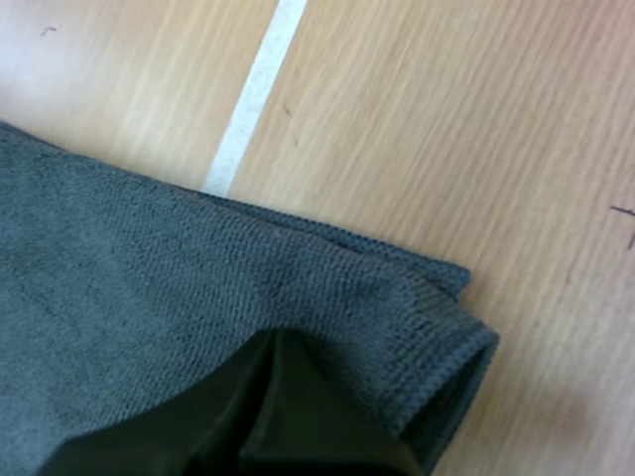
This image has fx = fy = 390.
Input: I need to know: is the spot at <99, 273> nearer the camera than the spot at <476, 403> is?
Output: No.
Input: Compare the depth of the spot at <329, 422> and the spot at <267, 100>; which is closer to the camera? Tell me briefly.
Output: Closer: the spot at <329, 422>
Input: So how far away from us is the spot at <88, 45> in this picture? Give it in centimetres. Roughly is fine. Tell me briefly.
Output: I'd say 18 centimetres.
